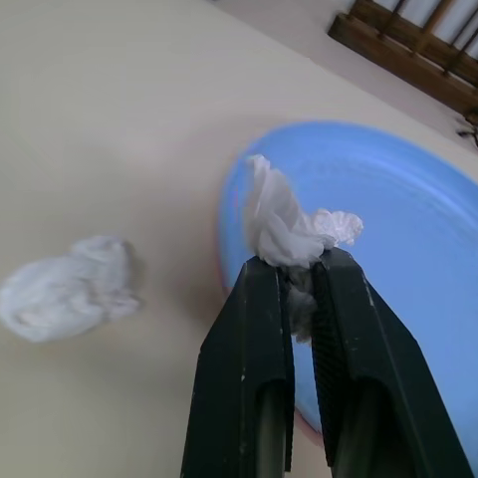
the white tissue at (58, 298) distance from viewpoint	5.9 in
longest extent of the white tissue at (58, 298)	1.9 in
